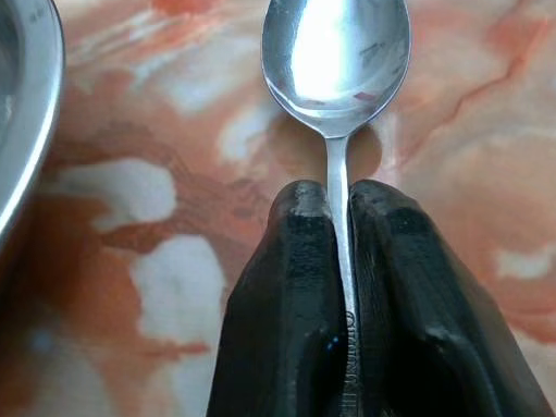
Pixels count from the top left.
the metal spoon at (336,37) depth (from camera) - 4.8 in.
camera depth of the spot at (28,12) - 3.4 in.
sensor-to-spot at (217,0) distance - 6.2 in.
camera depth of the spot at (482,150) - 4.7 in.
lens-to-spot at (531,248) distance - 4.1 in.
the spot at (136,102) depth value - 5.2 in.
